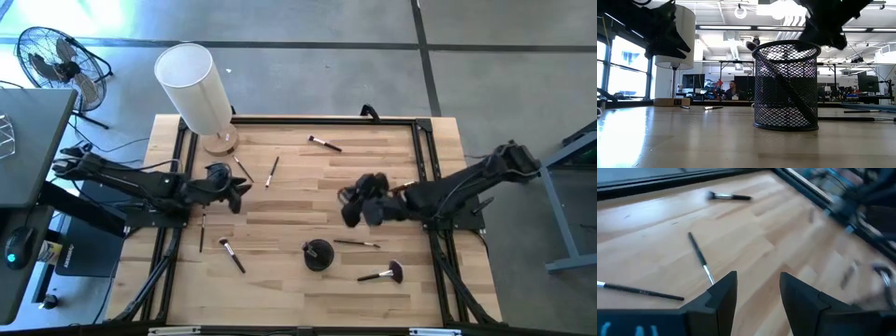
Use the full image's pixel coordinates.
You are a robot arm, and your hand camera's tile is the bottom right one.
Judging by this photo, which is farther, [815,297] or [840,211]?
[840,211]

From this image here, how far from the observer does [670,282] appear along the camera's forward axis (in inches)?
9.20

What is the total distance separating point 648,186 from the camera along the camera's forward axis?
33.0 centimetres

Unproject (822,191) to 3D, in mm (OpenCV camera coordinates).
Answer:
(349, -286, 695)

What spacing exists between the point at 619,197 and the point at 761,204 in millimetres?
348

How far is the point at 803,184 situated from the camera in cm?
67.1

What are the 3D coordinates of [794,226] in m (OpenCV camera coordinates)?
(0.144, -0.085, 0.466)

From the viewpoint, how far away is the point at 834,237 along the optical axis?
20.43 inches

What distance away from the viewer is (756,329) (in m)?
0.24

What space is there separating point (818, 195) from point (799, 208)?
0.586 feet

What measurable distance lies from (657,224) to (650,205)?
55 mm

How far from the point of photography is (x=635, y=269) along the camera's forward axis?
0.23m

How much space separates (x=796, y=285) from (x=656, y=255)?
0.25 m

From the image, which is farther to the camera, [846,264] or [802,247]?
[846,264]

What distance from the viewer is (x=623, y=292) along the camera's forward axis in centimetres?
20.4

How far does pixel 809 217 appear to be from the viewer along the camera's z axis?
0.54m

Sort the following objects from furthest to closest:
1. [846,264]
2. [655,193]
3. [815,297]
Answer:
[846,264] > [655,193] > [815,297]
